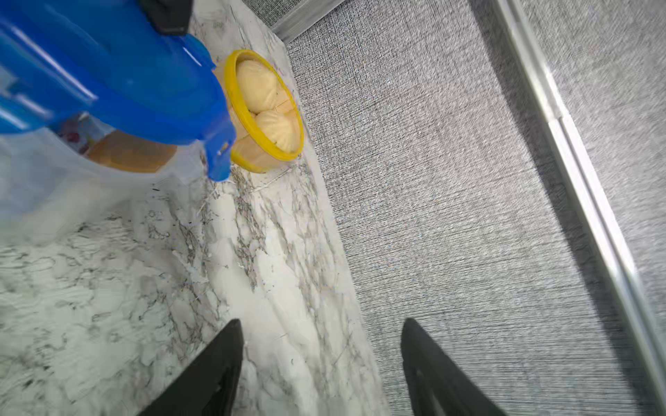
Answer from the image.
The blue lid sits 129 mm from the gripper's fingertips.
